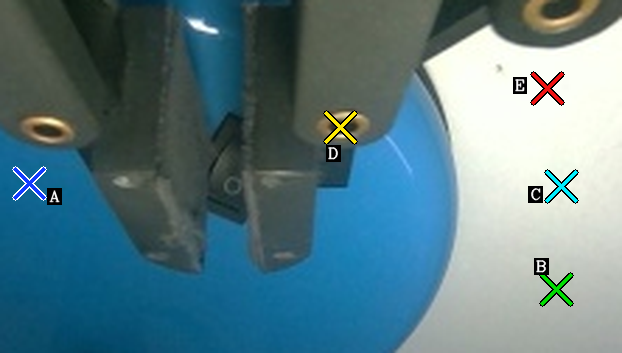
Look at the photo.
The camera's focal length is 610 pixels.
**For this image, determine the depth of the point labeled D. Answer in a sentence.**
The estimated depth of the point labeled D from the camera is 75 mm.

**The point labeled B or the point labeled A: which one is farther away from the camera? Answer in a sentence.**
As for the point labeled B and the point labeled A, the farther away is the point labeled B.

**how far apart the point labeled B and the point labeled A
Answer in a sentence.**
The point labeled A lies at a distance from the point labeled B of about 152 mm.

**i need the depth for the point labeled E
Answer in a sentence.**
From where the picture was taken, the point labeled E is about 148 mm away.

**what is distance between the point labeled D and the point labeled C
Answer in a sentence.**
The real-world distance between the point labeled D and the point labeled C is approximately 111 mm.

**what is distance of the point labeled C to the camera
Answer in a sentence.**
The range from the camera to the point labeled C is 165 mm.

